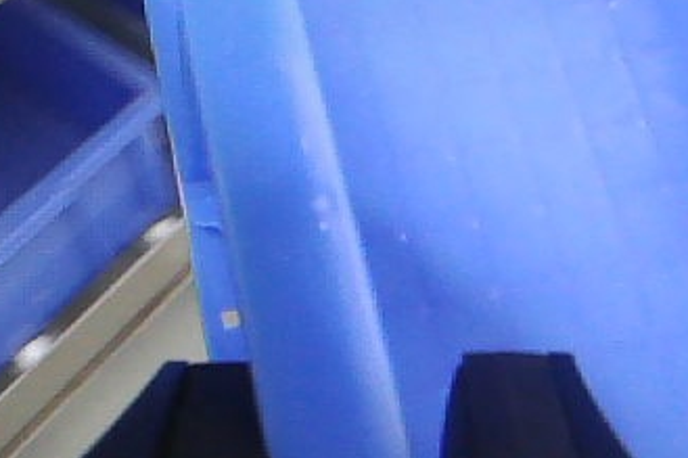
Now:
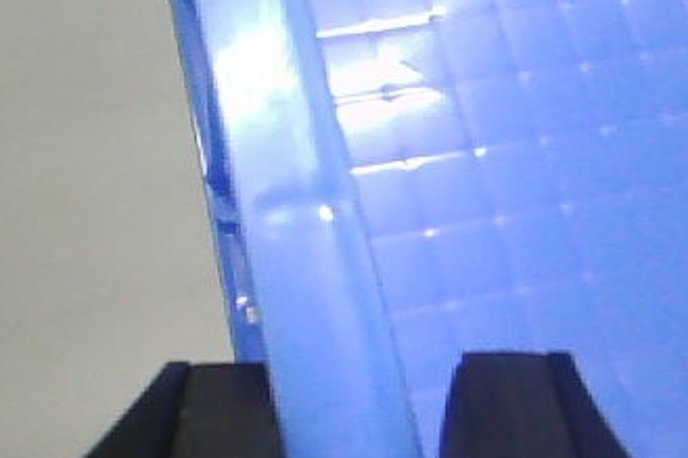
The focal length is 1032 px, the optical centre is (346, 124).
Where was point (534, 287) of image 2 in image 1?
[536, 290]
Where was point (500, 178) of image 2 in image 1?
[500, 179]
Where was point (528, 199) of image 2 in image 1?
[528, 201]
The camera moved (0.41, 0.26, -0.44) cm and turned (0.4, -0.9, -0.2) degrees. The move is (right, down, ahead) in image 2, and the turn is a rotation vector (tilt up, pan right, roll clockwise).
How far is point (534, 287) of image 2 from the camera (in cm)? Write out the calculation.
In image 1: (536, 290)
Lens distortion: small
Corrected for the turn = (536, 290) rotated by (-0.4, 0.9, 0.2) degrees = (552, 299)
Shift in x = 552 - 534 = 18 px
Pixels from centre = 552 - 346 = 206 px
Depth = (focal length * move right - pixels from centre * move ahead) / shift = (1032 * 0.41 - 206 * (-0.44)) / 18 = (423.12 - (-90.64)) / 18 = 513.76 / 18 = 28.5 cm
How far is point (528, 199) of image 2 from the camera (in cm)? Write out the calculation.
In image 1: (528, 201)
Lens distortion: small
Corrected for the turn = (528, 201) rotated by (-0.4, 0.9, 0.2) degrees = (545, 209)
Shift in x = 545 - 528 = 17 px
Pixels from centre = 545 - 346 = 199 px
Depth = (focal length * move right - pixels from centre * move ahead) / shift = (1032 * 0.41 - 199 * (-0.44)) / 17 = (423.12 - (-87.56)) / 17 = 510.68 / 17 = 30.0 cm
